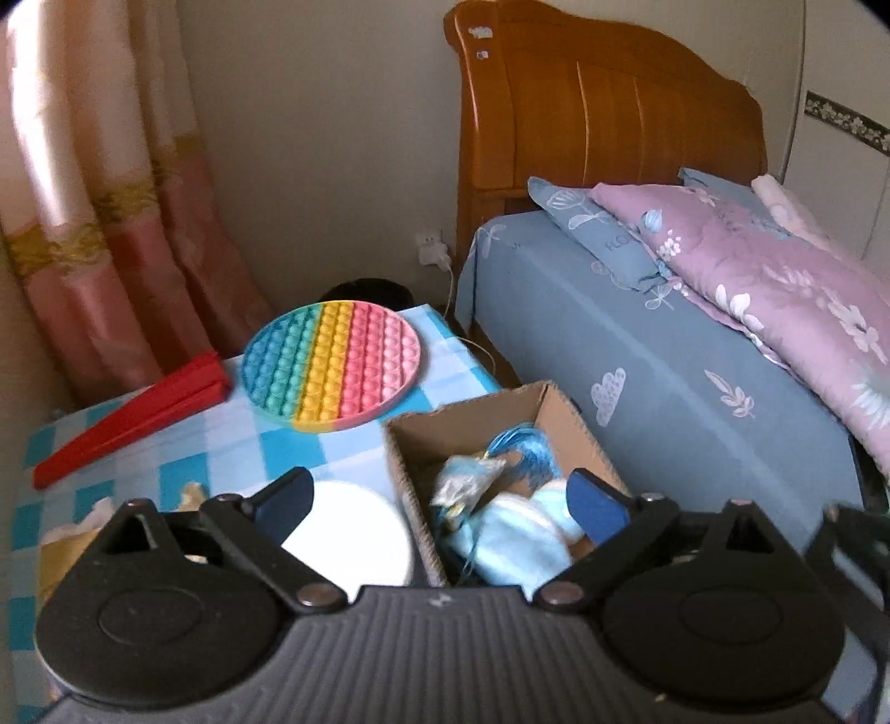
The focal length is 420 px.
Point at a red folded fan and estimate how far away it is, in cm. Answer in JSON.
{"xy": [133, 412], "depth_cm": 33.7}
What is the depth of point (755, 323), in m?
0.59
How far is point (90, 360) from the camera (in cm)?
43.7
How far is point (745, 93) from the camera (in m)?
1.14
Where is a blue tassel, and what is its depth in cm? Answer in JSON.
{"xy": [525, 451], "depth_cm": 32.7}
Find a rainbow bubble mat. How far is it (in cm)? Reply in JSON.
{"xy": [330, 362], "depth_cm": 40.9}
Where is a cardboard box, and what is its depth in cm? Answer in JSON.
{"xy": [473, 404], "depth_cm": 29.1}
